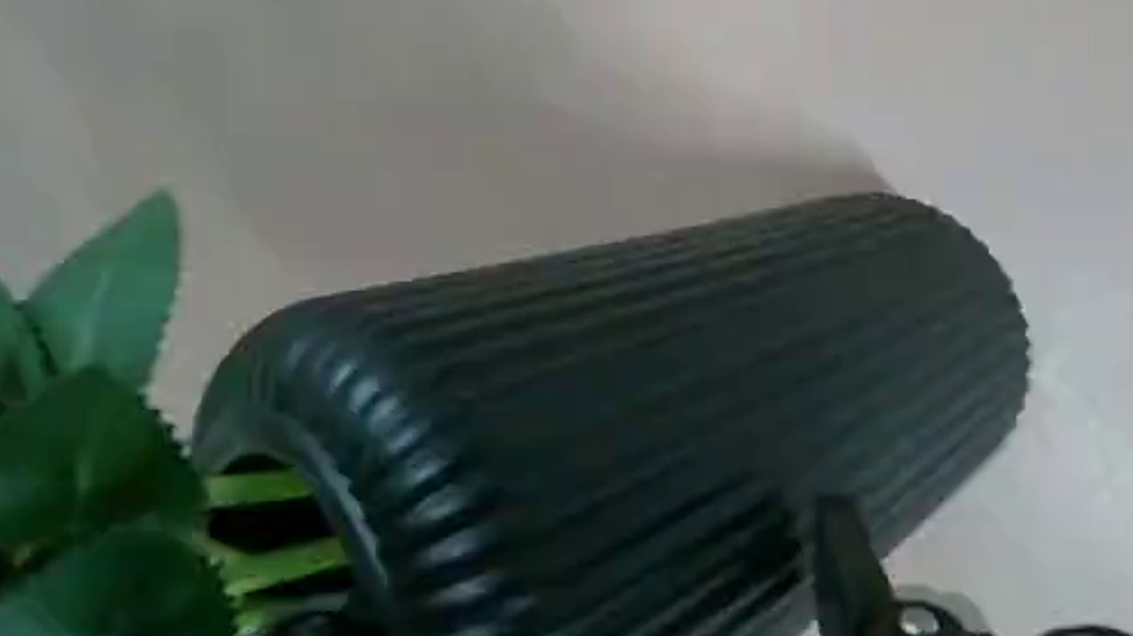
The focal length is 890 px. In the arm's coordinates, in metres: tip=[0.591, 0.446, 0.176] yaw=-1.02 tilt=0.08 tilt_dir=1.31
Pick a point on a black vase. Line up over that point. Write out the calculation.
Black vase: at (687, 438)
Going straight down, the gripper lands at: (641, 522)
Error right in the image ~ 0.009 m
Error up in the image ~ 0.023 m
Image right, in the arm's axes = (cos(yaw), sin(yaw)) = (cos(-1.02), sin(-1.02)) = (0.523, -0.852)
Image up, in the arm's axes = (-sin(yaw), cos(yaw)) = (0.852, 0.523)
Move = error right * image right + error up * image up = 0.009 * (0.523, -0.852) + 0.023 * (0.852, 0.523) = (0.024, 0.004) m
Goal = tip + move = (0.591, 0.446) + (0.024, 0.004) = (0.615, 0.450) m
Distance to move = sqrt(0.024**2 + 0.004**2) = 0.024 m
Lined up already (within 0.02 m)? 0.024 >= 0.02, so no
